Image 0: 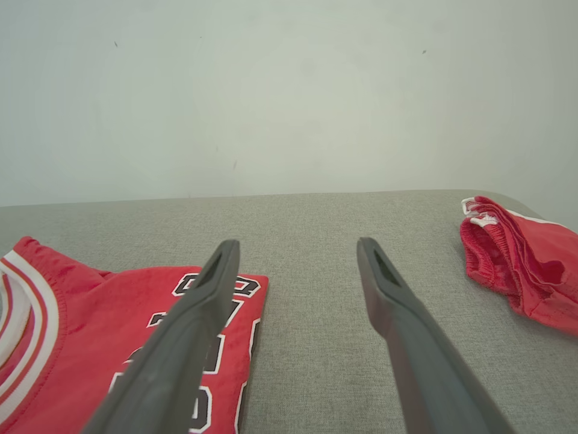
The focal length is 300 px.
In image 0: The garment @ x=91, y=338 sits 0.22 metres from the camera.
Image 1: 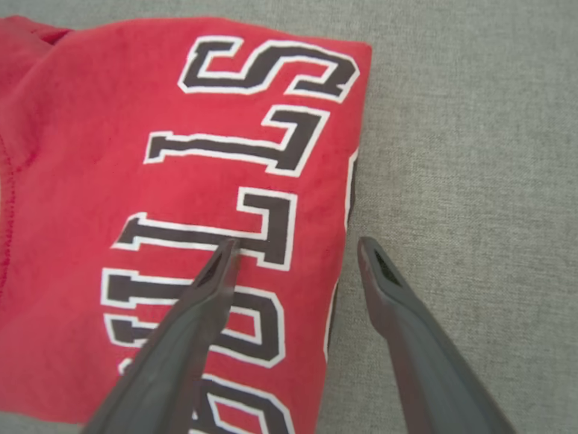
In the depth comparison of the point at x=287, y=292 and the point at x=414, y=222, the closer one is the point at x=287, y=292.
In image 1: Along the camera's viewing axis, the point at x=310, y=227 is 0.11 metres out.
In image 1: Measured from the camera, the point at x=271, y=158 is 0.11 metres away.
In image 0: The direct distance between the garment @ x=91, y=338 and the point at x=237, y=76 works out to 0.52 metres.
